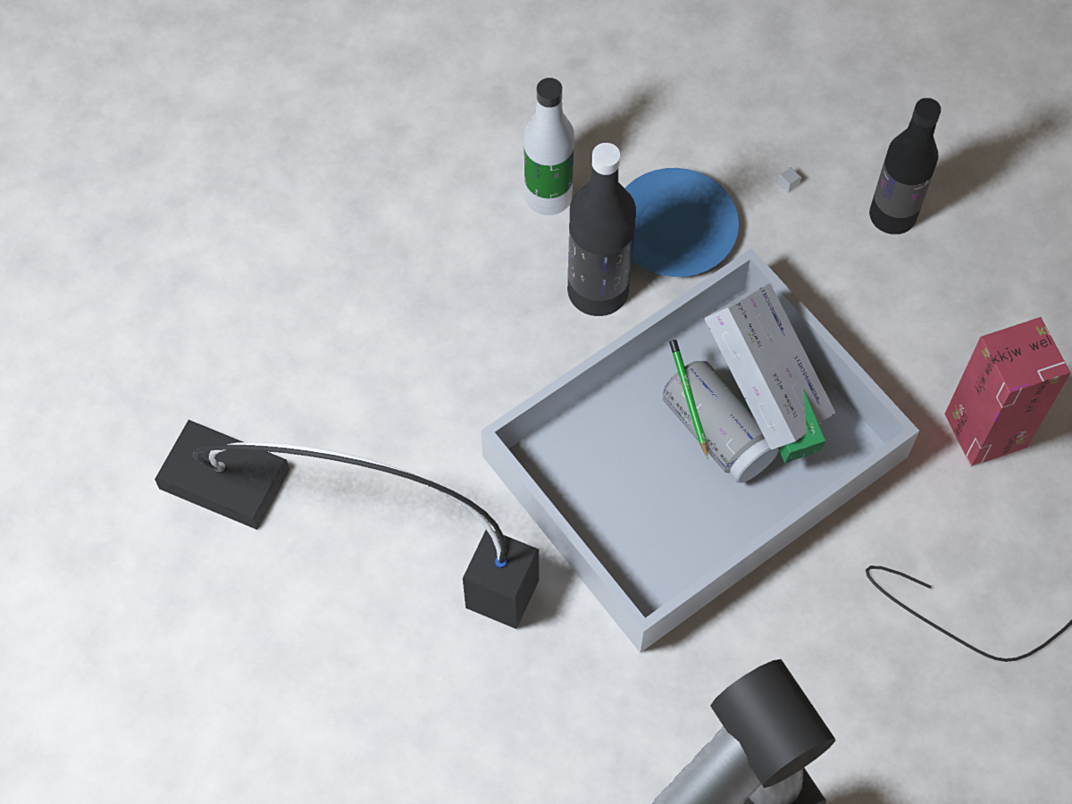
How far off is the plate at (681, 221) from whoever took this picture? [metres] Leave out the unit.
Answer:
2.32
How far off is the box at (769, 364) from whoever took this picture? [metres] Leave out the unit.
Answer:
2.10
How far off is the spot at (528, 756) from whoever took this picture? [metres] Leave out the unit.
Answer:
2.04
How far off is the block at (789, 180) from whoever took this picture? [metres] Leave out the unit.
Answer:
2.33
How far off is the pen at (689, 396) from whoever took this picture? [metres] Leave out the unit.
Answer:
2.14
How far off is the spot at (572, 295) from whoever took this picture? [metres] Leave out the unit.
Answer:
2.26
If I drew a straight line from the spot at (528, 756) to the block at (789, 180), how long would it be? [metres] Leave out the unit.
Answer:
0.80
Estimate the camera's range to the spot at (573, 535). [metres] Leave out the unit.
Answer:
2.07
